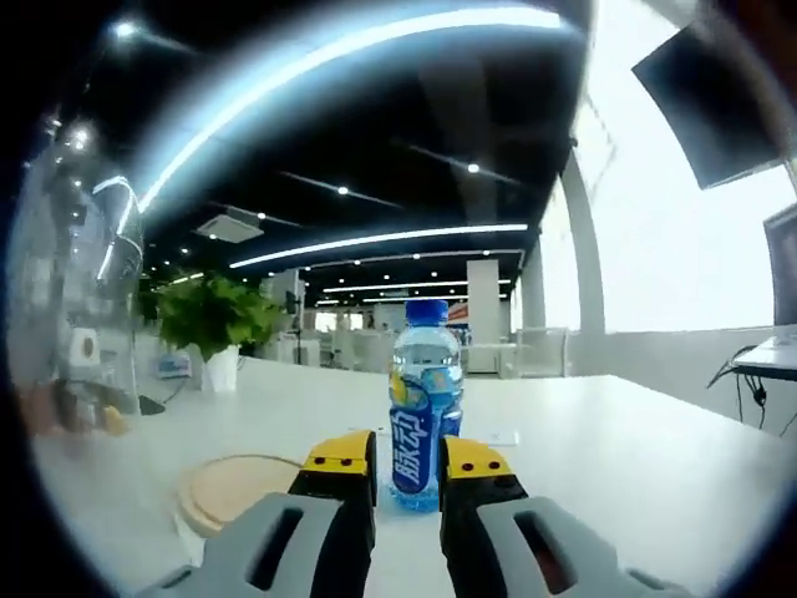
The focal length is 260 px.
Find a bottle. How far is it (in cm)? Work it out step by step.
Pixel: (425, 368)
Endpoints: (391, 406), (460, 406)
Apparent size = 460 - 391 = 69 px
Real size ≈ 6.0 cm
Depth = focal length * real size / apparent size = 260 * 6.0 / 69 = 22.6 cm
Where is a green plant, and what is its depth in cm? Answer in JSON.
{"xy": [214, 312], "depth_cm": 49.0}
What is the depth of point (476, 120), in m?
2.142
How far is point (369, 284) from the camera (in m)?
5.428
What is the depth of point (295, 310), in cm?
409.5
